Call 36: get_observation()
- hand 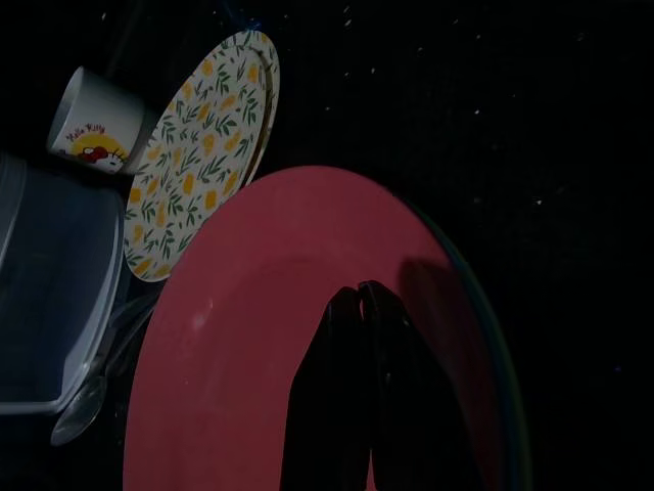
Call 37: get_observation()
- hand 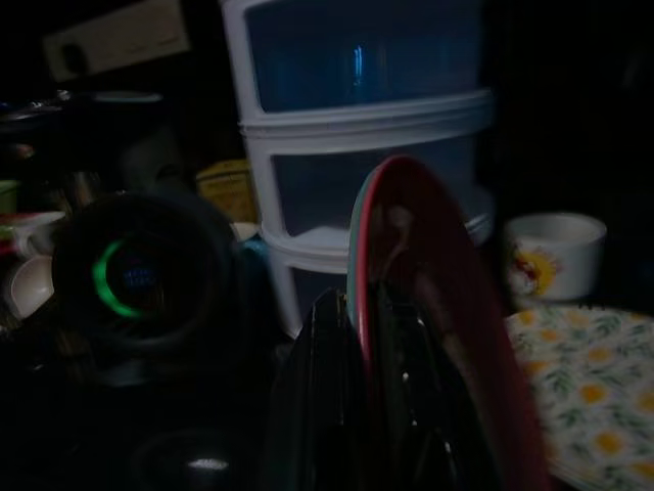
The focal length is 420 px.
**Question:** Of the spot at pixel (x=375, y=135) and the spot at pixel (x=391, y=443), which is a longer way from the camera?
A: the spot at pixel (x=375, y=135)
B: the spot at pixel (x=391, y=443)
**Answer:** A

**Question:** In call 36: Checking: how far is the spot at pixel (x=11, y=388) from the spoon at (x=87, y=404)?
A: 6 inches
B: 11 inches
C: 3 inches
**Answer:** C

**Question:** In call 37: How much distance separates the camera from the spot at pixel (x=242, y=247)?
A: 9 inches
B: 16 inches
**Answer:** B

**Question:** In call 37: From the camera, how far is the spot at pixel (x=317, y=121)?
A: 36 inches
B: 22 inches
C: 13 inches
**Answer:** C

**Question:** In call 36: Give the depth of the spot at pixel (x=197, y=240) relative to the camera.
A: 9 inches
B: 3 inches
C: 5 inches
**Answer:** A

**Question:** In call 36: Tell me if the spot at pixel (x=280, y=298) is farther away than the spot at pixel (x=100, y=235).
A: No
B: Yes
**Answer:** A

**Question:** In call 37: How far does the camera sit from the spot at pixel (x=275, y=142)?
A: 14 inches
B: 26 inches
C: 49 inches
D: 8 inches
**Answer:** A

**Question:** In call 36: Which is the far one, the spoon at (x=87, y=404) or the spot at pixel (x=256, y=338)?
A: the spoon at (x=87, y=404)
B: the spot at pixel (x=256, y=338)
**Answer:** A

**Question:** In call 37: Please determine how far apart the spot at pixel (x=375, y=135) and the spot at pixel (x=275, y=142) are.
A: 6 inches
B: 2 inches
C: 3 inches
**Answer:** C

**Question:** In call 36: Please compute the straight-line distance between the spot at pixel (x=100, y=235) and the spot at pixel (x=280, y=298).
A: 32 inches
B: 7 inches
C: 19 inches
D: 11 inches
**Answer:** D

